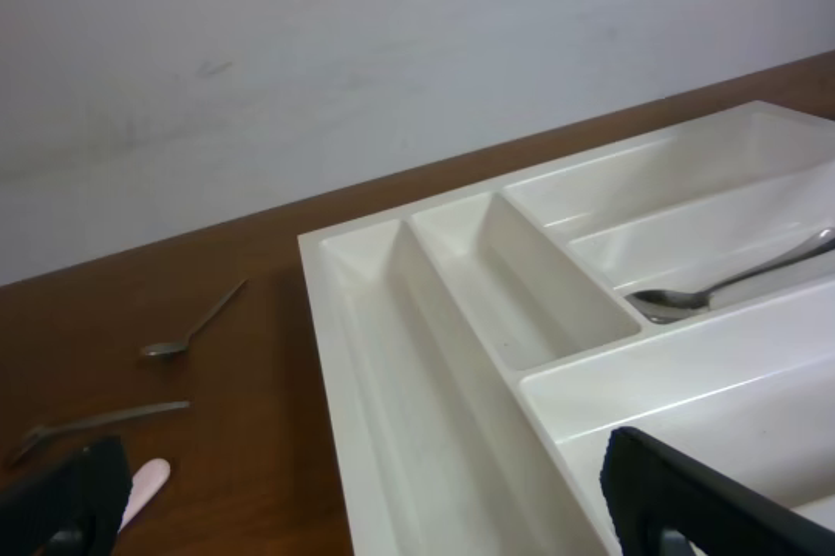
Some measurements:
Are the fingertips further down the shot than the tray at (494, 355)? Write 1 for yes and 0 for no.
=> 1.
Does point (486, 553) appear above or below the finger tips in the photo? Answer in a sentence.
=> Point (486, 553) appears below the finger tips in the photo.
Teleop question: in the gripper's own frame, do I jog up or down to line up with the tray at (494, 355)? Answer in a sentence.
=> For pointing at the tray at (494, 355), the required vertical shift in gripper coordinates is down.
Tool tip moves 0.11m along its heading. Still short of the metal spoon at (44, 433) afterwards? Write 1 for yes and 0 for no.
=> 1
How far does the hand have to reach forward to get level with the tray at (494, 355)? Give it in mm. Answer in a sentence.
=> Only counting the approach direction, the tray at (494, 355) is forward of the fingertip plane by 150mm.
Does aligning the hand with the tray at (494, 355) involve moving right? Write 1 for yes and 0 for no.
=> 1
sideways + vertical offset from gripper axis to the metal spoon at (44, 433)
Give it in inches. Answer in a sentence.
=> The alignment correction needed for the metal spoon at (44, 433) in the gripper's frame is 9.6in left and 7.6in down.
